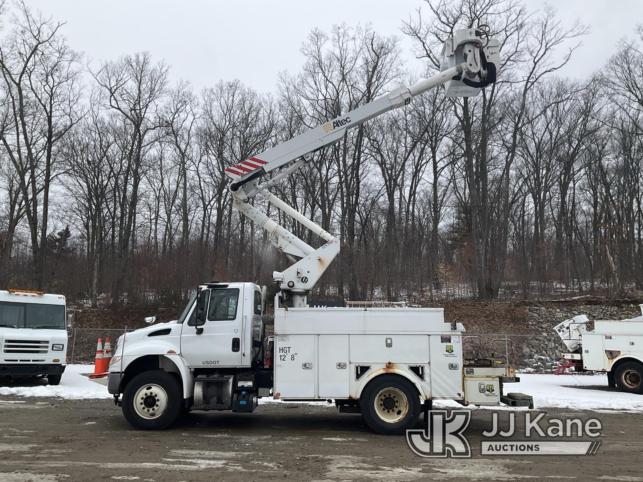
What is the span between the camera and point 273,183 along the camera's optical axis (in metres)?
11.0

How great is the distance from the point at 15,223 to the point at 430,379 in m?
32.5

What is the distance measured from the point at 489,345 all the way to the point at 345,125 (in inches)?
542

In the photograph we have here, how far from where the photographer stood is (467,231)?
40.9 meters

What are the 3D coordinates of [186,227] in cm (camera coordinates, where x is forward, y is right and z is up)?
(3691, -1001, 102)

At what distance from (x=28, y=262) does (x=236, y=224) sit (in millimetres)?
20033

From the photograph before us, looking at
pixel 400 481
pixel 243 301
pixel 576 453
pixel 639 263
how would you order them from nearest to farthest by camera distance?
pixel 400 481, pixel 576 453, pixel 243 301, pixel 639 263

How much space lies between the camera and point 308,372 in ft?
29.2

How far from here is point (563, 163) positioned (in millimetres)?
37875

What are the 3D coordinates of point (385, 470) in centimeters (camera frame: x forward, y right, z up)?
(664, 85, -308)

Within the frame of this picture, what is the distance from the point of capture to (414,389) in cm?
877

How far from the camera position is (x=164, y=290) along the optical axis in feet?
93.8

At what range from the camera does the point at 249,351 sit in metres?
9.16

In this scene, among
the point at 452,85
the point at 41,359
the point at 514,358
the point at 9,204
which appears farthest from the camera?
the point at 9,204

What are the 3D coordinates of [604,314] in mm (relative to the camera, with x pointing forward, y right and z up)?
(24141, 13774, -3559)

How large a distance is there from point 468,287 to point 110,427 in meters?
25.0

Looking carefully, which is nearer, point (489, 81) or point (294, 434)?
point (294, 434)

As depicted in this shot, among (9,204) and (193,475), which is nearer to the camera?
(193,475)

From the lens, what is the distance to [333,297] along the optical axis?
2803 cm

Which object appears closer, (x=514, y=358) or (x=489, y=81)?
(x=489, y=81)

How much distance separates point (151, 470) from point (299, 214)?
6.16 meters

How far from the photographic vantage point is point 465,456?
7.46 m

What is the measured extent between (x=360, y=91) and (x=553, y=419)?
2346 centimetres
